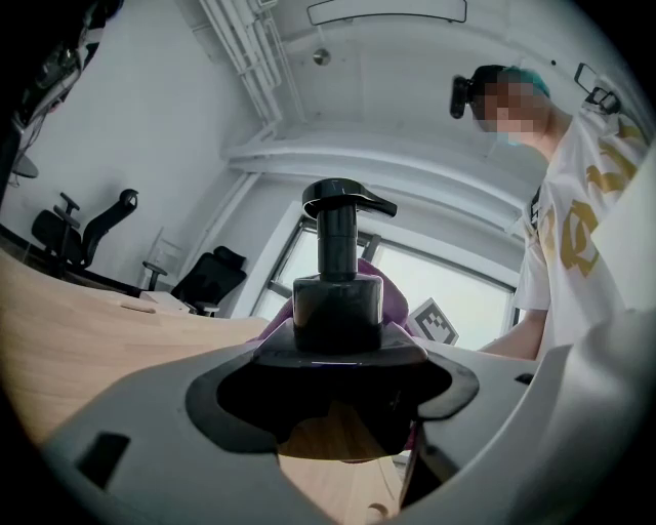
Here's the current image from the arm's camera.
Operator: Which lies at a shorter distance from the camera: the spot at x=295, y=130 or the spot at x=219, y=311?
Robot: spot at x=219, y=311
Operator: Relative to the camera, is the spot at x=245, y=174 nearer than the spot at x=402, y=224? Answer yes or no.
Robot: no
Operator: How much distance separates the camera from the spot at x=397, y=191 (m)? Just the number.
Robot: 1.21
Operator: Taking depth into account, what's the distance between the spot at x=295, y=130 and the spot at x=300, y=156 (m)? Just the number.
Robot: 1.20
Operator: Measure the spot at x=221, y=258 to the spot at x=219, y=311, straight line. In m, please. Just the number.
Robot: 0.52
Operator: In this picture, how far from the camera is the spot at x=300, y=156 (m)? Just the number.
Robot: 1.36
